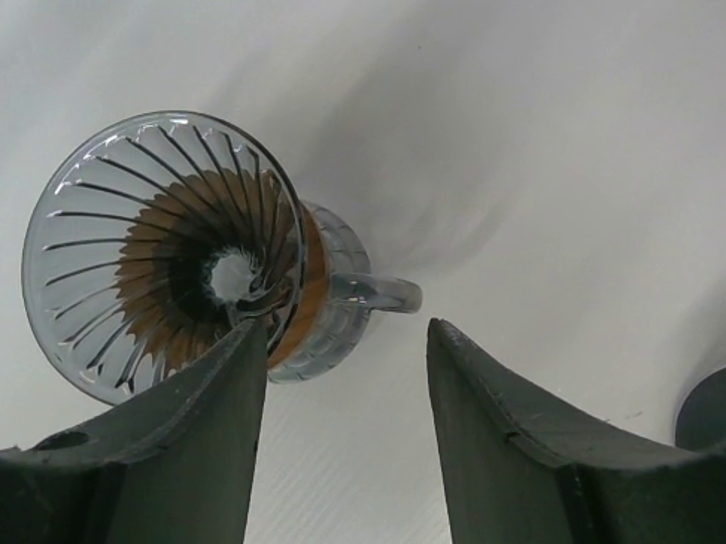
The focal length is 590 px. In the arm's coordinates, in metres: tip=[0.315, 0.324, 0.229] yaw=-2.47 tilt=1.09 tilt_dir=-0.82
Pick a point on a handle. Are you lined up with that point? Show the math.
Handle: at (367, 291)
Going straight down, the gripper lands at: (403, 359)
Offset right in the image ≈ -0.011 m
Offset up in the image ≈ 0.030 m
Image right, in the arm's axes = (cos(yaw), sin(yaw)) = (cos(-2.47), sin(-2.47)) = (-0.783, -0.622)
Image up, in the arm's axes = (-sin(yaw), cos(yaw)) = (0.622, -0.783)
Move = offset right · image right + offset up · image up = -0.011 · (-0.783, -0.622) + 0.030 · (0.622, -0.783) = (0.027, -0.017) m
New position = tip + move = (0.315, 0.324) + (0.027, -0.017) = (0.342, 0.307) m
Length of the move = √(0.027² + (-0.017)²) = 0.032 m
Lined up (within 0.02 m)? 0.032 ≥ 0.02, so no
